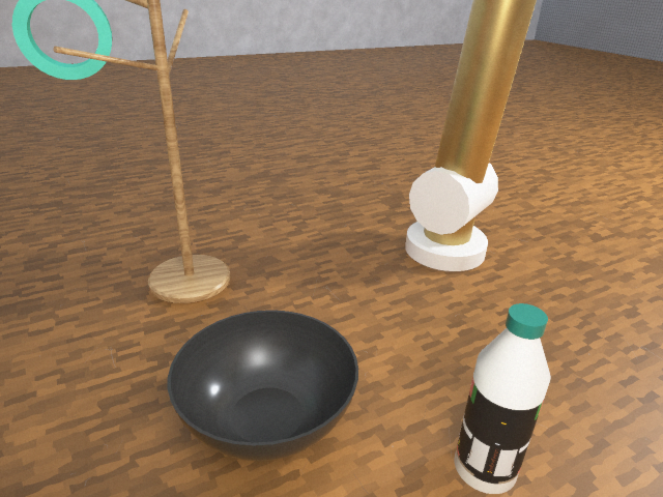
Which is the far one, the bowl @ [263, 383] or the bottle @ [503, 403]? the bowl
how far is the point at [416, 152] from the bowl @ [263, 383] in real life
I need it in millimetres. 889mm
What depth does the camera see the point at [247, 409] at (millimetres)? 540mm
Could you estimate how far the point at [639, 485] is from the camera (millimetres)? 480mm
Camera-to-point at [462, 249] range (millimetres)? 797mm
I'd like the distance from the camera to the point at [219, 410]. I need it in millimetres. 533mm
